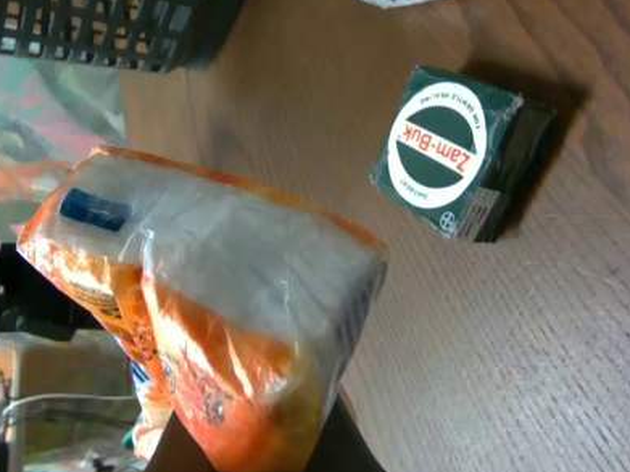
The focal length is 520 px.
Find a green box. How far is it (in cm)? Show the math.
Pixel: (471, 137)
Opposite edges: (433, 225), (490, 86)
Size in the image = √((490 − 433)² + (225 − 86)²) = 150 px
True size ≈ 6.1 cm
Depth = focal length × true size / size in the image = 520 × 6.1 / 150 = 21.1 cm
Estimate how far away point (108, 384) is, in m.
1.752
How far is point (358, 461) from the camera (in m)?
0.060
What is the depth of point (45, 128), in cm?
106.6
